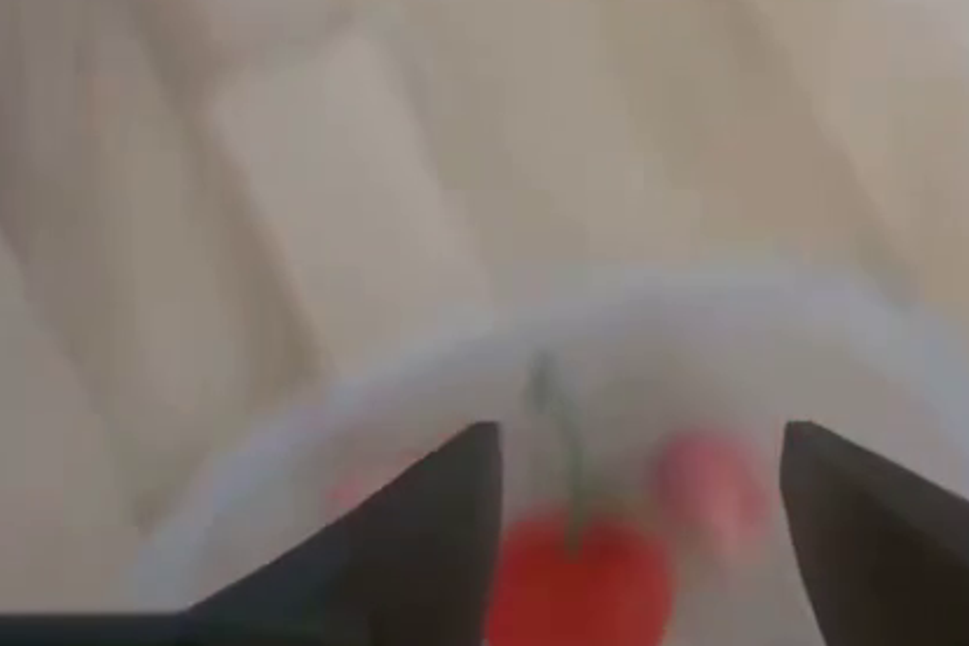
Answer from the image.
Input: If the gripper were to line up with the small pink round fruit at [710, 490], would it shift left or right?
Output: right
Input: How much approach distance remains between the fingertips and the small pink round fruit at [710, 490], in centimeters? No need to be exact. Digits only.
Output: 6
